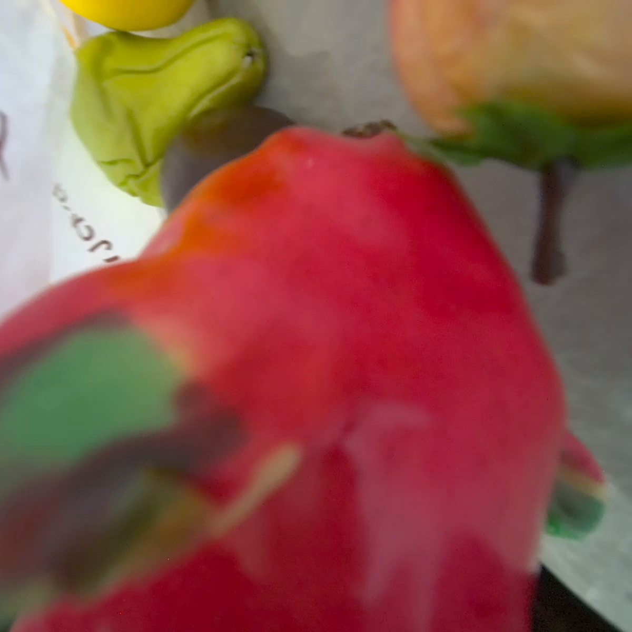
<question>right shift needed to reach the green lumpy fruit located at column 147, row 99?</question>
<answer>nope</answer>
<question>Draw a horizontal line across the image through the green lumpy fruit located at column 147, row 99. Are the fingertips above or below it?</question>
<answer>below</answer>
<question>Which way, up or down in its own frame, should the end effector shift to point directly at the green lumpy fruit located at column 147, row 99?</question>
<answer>up</answer>
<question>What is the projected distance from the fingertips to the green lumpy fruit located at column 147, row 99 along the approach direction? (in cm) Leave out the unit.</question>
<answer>8.6</answer>
